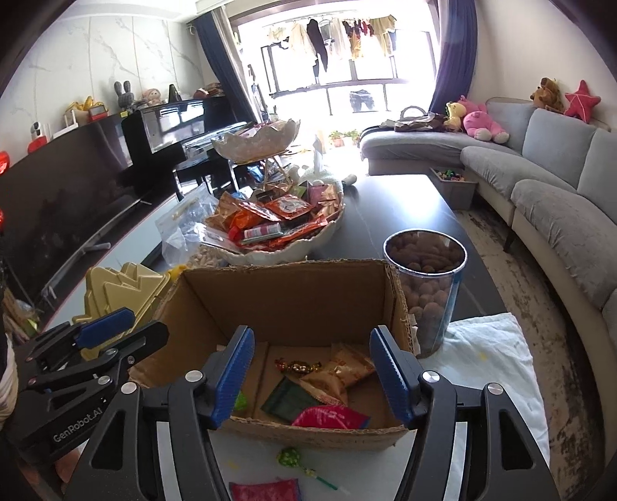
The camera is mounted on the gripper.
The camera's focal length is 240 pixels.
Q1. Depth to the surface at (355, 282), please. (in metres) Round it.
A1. 0.23

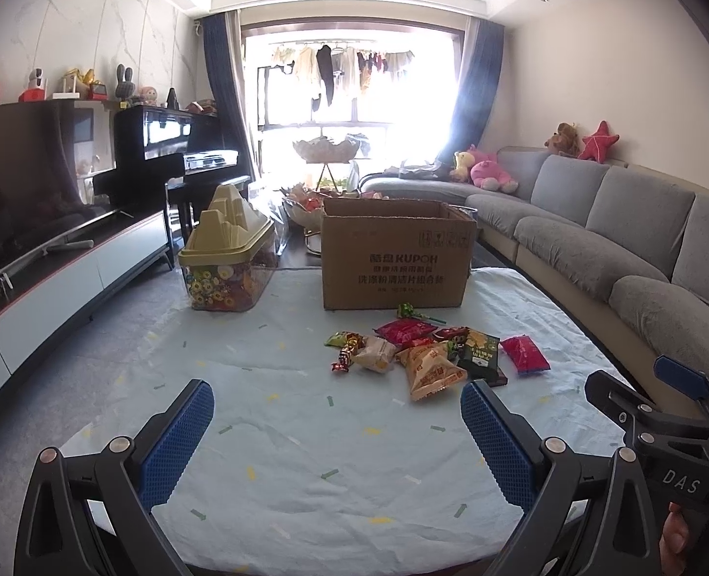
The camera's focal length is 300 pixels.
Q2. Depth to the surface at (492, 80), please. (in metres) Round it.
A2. 2.29

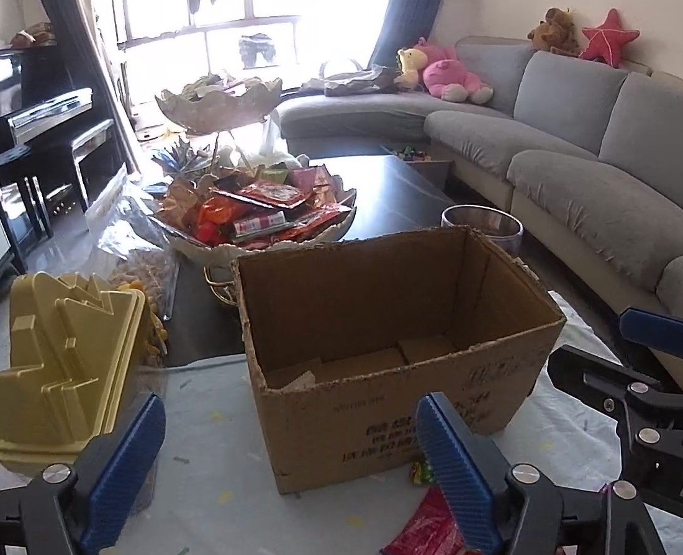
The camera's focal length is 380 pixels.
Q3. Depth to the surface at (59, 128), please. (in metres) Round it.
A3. 1.53

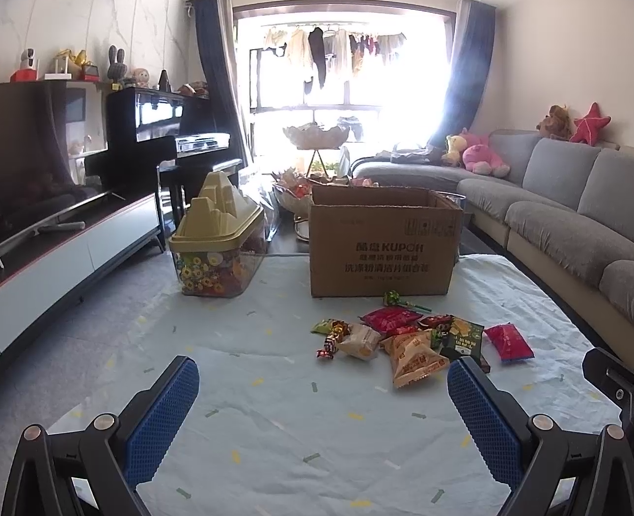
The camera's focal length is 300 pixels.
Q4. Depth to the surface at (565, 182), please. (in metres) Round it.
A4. 1.40

